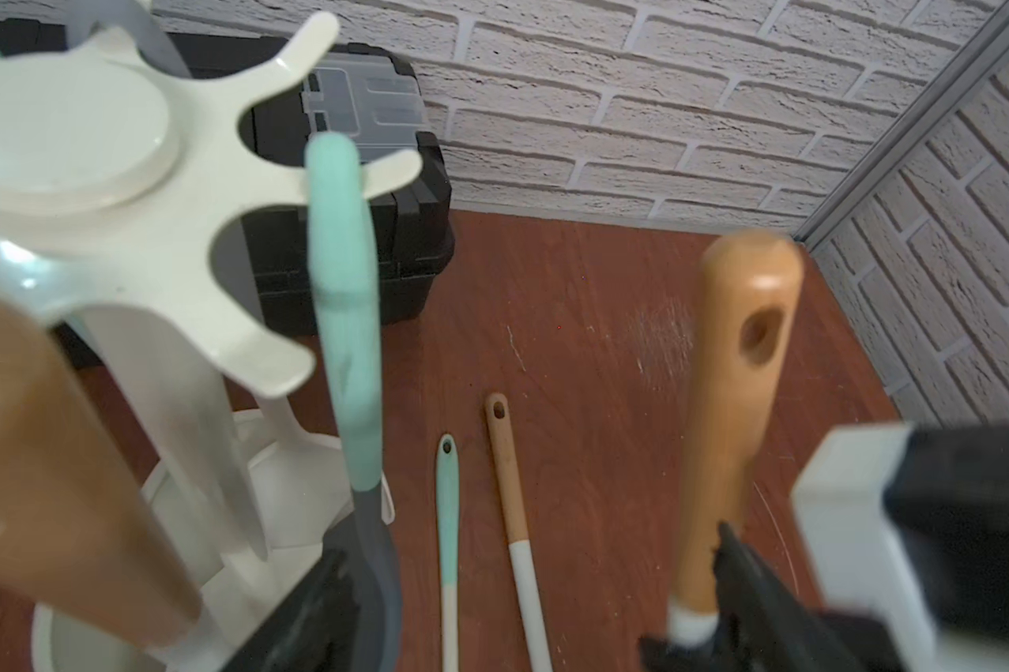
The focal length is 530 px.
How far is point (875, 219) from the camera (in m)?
0.745
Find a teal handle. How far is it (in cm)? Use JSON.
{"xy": [327, 145], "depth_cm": 8.6}
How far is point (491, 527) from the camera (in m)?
0.445
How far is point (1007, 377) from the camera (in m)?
0.589
